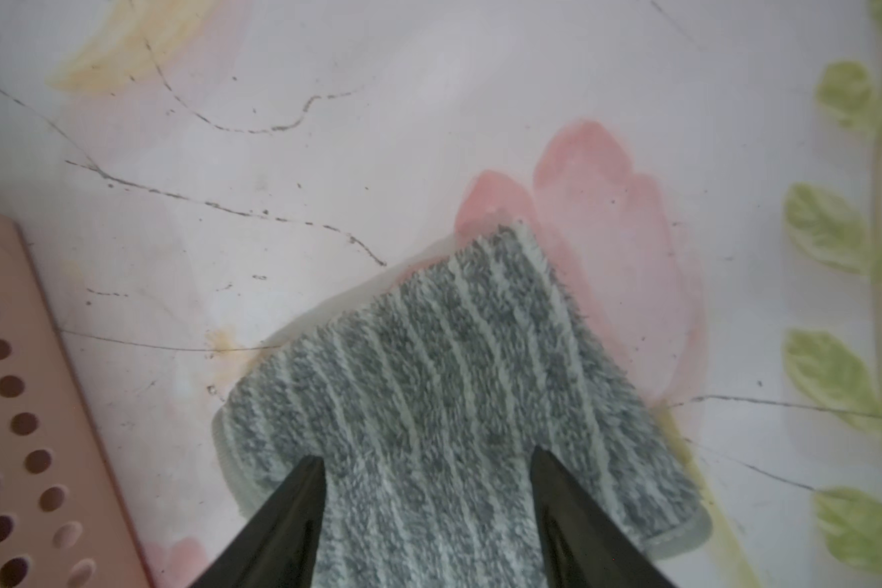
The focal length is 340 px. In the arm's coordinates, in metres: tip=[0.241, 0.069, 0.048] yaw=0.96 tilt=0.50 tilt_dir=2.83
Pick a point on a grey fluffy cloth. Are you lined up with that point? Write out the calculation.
Grey fluffy cloth: pixel (466, 370)
Where the gripper would land: (436, 435)
Offset right in the image ≈ 0.010 m
Offset up in the image ≈ 0.022 m
Image right, in the arm's axes = (cos(yaw), sin(yaw)) = (cos(0.96), sin(0.96)) = (0.574, 0.819)
Image up, in the arm's axes = (-sin(yaw), cos(yaw)) = (-0.819, 0.574)
Move = offset right × image right + offset up × image up = 0.010 × (0.574, 0.819) + 0.022 × (-0.819, 0.574) = (-0.012, 0.021) m
Goal = tip + move = (0.241, 0.069) + (-0.012, 0.021) = (0.229, 0.090) m
Distance to move = √((-0.012)² + 0.021²) = 0.024 m
Lined up (within 0.02 m)? 0.024 ≥ 0.02, so no
